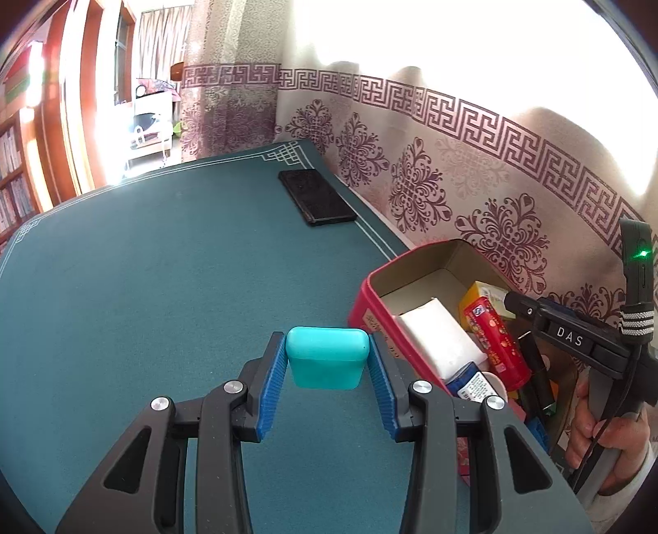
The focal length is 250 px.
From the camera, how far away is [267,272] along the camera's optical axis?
10.88 inches

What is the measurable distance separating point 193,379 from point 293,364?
0.410 feet

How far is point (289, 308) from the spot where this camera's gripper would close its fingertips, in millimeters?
123

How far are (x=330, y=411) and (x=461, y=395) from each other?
0.103 metres

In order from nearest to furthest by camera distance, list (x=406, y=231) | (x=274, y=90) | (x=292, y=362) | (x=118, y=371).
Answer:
(x=292, y=362) → (x=118, y=371) → (x=406, y=231) → (x=274, y=90)

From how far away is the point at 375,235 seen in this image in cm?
35.3

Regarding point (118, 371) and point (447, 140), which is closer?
point (118, 371)

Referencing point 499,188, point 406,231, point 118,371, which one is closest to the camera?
point 118,371

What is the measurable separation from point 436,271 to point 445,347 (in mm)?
158

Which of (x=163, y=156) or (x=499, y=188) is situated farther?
(x=163, y=156)

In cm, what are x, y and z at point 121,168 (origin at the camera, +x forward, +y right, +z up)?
(199.4, -233.9, 121.6)

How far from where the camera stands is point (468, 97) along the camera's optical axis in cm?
18.9

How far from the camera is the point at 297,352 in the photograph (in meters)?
0.110

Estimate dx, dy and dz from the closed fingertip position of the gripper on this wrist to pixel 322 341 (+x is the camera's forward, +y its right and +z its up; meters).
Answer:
(-0.019, -0.001, 0.004)

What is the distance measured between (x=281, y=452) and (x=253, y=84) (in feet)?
1.898

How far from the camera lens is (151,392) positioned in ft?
0.528

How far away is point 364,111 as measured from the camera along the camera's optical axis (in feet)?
1.105

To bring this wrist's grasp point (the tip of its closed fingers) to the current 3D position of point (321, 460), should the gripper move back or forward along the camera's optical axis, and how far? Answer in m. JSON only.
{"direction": "forward", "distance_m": 0.023}

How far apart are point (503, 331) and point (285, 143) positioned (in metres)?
0.536

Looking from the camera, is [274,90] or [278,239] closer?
[278,239]

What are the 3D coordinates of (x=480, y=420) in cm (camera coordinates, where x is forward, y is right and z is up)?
(6.0, 5.0, -4.7)

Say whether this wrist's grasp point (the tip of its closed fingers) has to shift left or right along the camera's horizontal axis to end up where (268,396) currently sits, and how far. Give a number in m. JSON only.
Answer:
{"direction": "left", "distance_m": 0.019}

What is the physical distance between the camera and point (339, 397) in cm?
19.3

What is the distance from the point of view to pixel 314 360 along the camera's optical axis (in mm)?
111

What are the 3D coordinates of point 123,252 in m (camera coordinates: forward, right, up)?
(0.257, -0.267, 0.029)

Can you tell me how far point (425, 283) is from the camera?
0.297 meters

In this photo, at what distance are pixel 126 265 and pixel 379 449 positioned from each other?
0.339 meters
